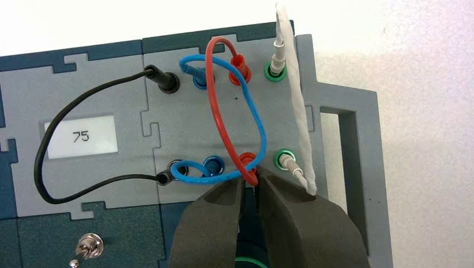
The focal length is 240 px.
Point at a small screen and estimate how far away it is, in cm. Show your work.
Pixel: (81, 137)
Edge pixels: (79, 119), (83, 155)
Apparent span = sqrt((83 - 79)**2 + (155 - 119)**2) = 36 px
Physical span ~ 2.5 cm
Distance = focal length * physical span / apparent span = 240 * 2.5 / 36 = 16.7 cm
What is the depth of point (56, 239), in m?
0.164
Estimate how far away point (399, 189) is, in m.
0.233
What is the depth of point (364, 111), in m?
0.157
